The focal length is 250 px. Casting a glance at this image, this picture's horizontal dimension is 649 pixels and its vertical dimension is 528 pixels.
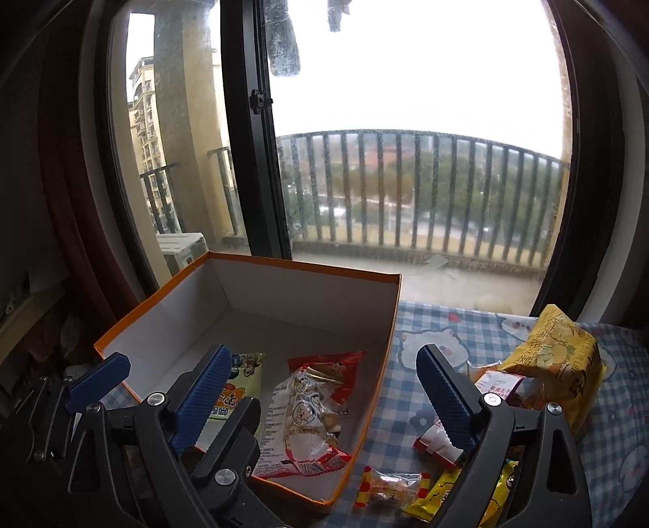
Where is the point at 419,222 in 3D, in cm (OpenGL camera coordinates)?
(21.7, 12.7, -52.6)

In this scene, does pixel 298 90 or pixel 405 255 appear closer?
pixel 298 90

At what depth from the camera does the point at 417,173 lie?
1.531ft

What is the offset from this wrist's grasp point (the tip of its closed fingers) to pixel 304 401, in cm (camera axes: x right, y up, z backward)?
(-1.7, -7.0, -6.8)

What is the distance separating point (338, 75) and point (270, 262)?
0.421m

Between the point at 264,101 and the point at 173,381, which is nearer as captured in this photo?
the point at 173,381

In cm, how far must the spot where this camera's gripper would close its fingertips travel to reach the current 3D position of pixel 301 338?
22.0

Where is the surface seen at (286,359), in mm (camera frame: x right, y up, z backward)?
(-47, -105, -312)

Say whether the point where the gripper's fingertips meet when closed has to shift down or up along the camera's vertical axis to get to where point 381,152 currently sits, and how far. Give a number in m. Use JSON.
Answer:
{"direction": "up", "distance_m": 0.301}

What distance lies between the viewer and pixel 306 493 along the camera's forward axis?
0.548 feet

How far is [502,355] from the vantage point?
27.4 cm

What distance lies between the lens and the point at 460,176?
433 millimetres

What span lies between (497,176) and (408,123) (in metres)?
0.219

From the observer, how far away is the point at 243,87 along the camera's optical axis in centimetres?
39.5

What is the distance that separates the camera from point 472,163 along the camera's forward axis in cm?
40.6

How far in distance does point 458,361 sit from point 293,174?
51.6cm

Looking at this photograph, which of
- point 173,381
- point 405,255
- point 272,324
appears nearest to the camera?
point 173,381

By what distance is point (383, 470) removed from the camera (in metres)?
0.185

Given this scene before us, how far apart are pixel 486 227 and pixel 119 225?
4.457ft

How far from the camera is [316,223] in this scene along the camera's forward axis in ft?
2.019

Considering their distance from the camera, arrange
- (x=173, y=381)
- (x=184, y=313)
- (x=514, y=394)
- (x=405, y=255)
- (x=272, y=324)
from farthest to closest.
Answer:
(x=405, y=255) → (x=272, y=324) → (x=184, y=313) → (x=173, y=381) → (x=514, y=394)

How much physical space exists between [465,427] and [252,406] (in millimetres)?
85

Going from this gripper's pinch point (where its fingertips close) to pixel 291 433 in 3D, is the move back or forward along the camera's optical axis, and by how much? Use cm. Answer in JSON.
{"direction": "forward", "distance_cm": 4.7}

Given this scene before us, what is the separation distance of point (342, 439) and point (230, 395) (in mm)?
128

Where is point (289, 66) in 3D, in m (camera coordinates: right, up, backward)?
(-0.075, 0.472, -0.403)

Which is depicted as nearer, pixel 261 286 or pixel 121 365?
pixel 121 365

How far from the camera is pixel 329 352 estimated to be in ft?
1.040
